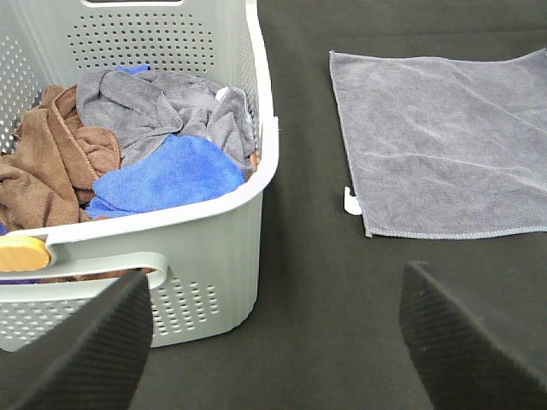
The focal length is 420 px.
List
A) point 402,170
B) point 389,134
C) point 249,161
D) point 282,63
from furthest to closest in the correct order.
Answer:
point 282,63 > point 389,134 > point 402,170 > point 249,161

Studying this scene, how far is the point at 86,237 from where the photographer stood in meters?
0.202

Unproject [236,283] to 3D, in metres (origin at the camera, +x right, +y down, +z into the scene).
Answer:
(-0.025, 0.069, 0.300)

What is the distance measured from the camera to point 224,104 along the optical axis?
1.591 ft

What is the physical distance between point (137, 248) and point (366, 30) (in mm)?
622

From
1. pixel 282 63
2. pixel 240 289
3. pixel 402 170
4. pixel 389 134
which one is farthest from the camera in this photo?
pixel 282 63

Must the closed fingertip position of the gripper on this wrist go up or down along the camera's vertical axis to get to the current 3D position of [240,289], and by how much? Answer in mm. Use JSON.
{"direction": "down", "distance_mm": 44}

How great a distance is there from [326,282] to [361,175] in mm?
148

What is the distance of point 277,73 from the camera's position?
2.063 ft

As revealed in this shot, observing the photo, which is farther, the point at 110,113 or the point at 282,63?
the point at 282,63

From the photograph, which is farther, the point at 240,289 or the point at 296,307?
the point at 296,307

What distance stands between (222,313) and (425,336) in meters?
0.241

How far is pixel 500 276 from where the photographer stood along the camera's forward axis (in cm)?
41.2

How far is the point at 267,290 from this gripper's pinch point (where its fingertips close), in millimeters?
280

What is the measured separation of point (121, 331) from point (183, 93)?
42.1 cm

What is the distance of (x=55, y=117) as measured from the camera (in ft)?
1.419

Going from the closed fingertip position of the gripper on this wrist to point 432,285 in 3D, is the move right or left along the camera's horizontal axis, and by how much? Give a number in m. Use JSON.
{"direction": "right", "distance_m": 0.038}

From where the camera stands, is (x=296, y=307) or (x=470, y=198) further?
(x=470, y=198)

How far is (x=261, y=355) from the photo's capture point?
355mm

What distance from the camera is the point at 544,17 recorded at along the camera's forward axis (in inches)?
30.49

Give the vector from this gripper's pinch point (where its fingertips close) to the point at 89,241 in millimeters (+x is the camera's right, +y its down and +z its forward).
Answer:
(-92, -4, 94)

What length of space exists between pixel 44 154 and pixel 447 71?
0.555 meters

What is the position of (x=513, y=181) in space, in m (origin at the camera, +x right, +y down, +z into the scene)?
(0.279, -0.006, 0.493)

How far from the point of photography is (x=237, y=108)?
48.5 cm

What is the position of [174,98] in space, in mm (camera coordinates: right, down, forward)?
(-111, -101, 485)

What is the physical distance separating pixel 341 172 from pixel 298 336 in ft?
0.673

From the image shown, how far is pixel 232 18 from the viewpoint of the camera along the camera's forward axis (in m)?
0.487
